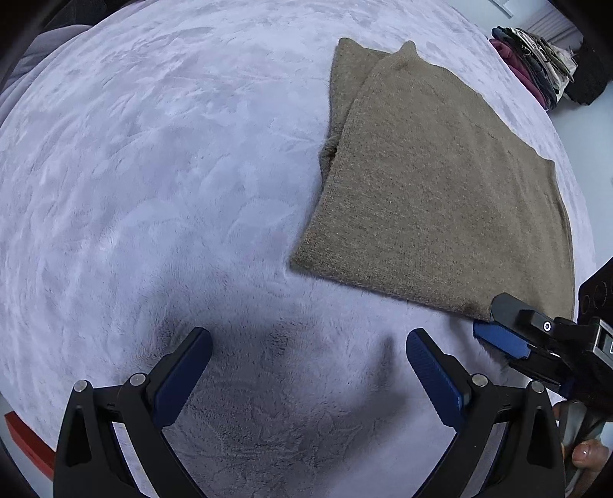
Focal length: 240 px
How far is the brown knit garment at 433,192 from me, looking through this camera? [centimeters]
14.3
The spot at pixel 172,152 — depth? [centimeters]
11.1
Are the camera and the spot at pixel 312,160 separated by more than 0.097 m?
yes
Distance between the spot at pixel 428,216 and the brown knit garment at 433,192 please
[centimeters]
2.2
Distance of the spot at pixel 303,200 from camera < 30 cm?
yes
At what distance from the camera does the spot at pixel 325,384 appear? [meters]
0.108
